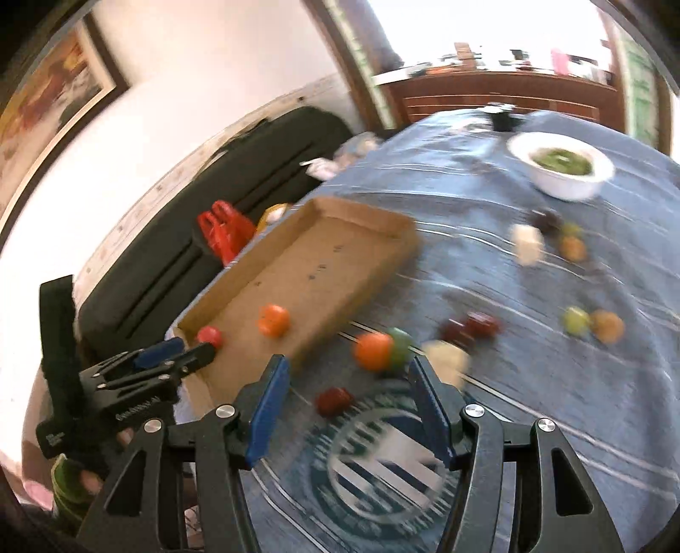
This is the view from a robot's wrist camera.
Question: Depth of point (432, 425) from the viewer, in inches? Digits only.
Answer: 3.1

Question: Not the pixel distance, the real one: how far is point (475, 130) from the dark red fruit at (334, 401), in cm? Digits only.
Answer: 56.6

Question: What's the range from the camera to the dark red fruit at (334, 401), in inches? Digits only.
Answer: 7.6

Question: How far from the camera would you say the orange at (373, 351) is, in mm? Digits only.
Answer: 193

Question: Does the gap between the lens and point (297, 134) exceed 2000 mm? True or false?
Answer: False

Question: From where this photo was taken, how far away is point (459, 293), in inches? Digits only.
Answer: 8.8

